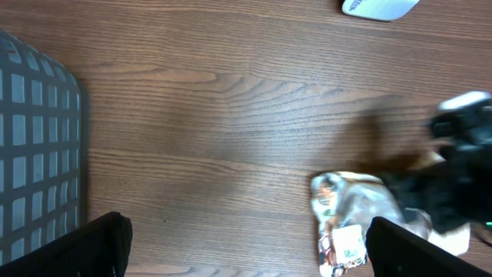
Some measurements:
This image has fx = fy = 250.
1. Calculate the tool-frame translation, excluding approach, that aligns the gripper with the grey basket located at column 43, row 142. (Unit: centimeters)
It's 19.7 centimetres left and 3.6 centimetres down in the gripper's frame.
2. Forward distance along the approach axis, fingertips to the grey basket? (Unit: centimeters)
Approx. 14.2 centimetres.
